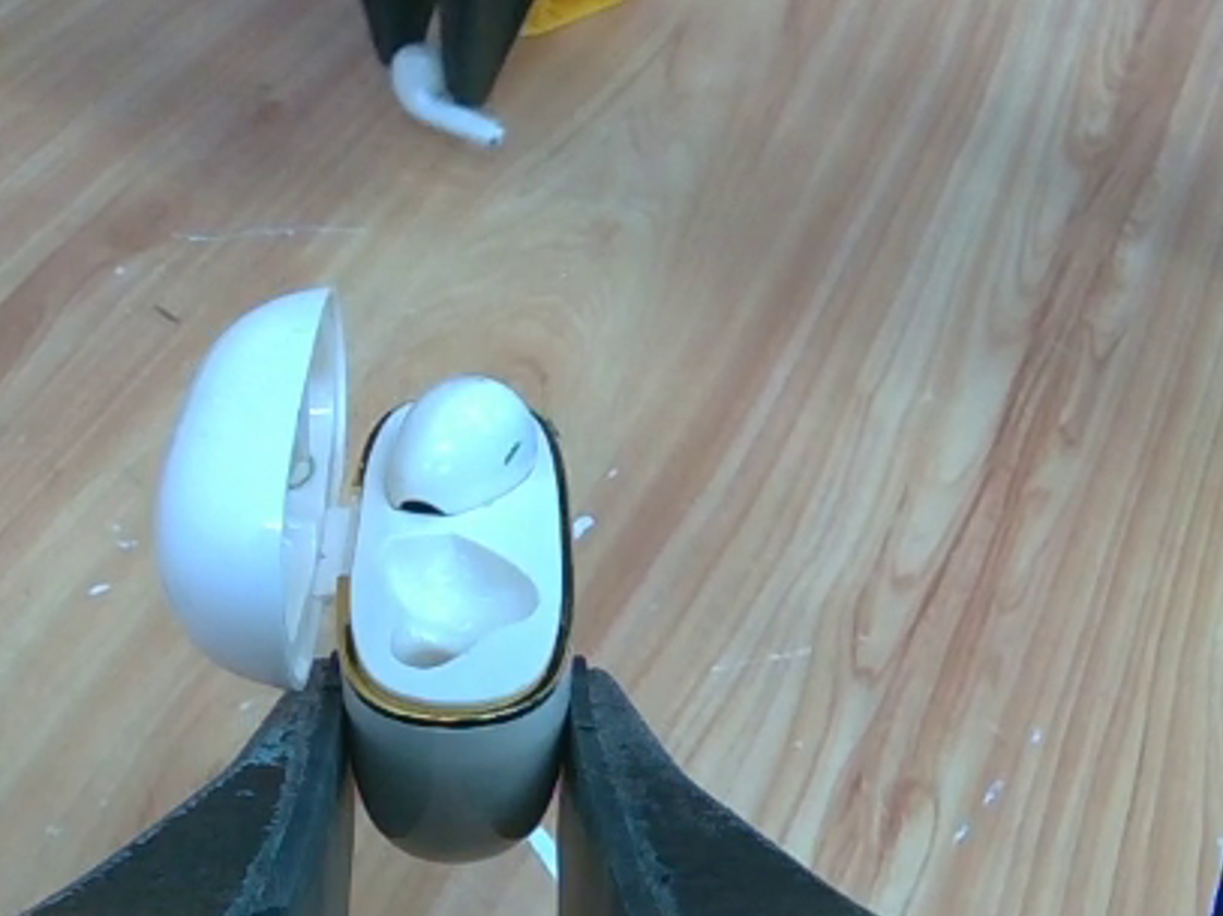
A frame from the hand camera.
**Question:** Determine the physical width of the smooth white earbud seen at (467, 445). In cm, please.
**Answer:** Close to 1.7 centimetres.

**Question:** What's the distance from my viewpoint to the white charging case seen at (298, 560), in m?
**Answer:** Around 0.118 metres.

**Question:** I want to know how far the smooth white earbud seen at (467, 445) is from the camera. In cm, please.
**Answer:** 13.5 centimetres from the camera.

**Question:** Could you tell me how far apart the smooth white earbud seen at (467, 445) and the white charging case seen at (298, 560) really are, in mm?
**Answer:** The distance is about 25 millimetres.

